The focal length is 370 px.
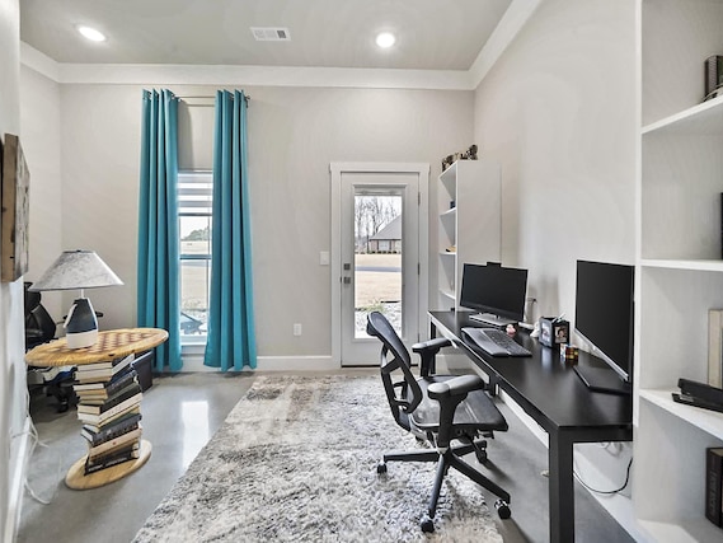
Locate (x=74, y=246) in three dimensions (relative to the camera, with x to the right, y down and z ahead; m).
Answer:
(-2.81, -0.25, 3.70)

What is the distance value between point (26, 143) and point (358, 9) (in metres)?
3.13

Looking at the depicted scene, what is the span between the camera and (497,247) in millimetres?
3063

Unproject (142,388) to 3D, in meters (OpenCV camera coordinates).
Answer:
(-1.88, 1.01, 3.24)

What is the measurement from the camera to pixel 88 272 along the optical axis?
2.03 meters

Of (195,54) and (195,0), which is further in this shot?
(195,54)

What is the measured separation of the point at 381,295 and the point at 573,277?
6.66 ft

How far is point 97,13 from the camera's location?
2849mm

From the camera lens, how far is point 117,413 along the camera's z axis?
2102 millimetres

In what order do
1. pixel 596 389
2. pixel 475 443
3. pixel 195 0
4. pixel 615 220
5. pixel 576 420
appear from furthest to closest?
pixel 195 0 → pixel 475 443 → pixel 615 220 → pixel 596 389 → pixel 576 420

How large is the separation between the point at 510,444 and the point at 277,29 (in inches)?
139

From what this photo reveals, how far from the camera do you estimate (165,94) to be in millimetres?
3527

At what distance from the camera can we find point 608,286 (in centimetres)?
151

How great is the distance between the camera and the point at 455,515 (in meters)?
1.64

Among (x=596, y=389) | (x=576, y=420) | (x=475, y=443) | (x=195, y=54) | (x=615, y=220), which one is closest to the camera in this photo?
(x=576, y=420)

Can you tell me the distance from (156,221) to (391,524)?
3268 mm

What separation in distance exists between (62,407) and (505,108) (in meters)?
4.21

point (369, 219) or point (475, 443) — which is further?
point (369, 219)

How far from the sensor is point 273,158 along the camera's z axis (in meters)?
3.71

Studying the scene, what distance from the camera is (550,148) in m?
2.29

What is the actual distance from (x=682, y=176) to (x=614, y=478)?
142cm

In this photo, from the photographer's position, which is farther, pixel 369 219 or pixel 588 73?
pixel 369 219

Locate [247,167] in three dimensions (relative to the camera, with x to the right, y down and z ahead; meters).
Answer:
(-1.12, -1.03, 3.65)
